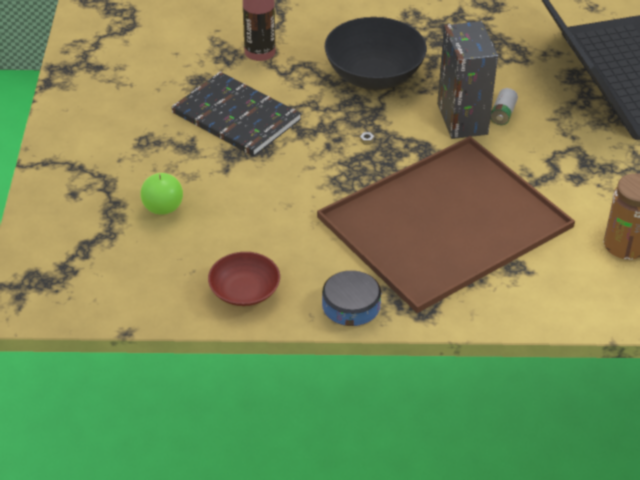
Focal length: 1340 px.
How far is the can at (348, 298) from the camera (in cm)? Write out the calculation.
Actual size ≈ 8.3 cm
Opposite edges: (322, 298), (380, 298)
Size in pixels = 380 - 322 = 58 px
Distance from the camera = focal length × actual size / size in pixels = 1340 × 8.3 / 58 = 191.8 cm
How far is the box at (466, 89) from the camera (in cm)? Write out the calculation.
Actual size ≈ 18.8 cm
Opposite edges: (462, 137), (472, 22)
Size in pixels = √((472 - 462)² + (137 - 22)²) = 115 px
Distance from the camera = focal length × actual size / size in pixels = 1340 × 18.8 / 115 = 219.1 cm
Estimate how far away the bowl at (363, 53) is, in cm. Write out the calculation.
Actual size ≈ 17.1 cm
Opposite edges: (326, 53), (425, 53)
Size in pixels = 425 - 326 = 99 px
Distance from the camera = focal length × actual size / size in pixels = 1340 × 17.1 / 99 = 231.5 cm
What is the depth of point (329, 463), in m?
2.779
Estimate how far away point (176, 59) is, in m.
2.361
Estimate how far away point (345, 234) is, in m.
2.043
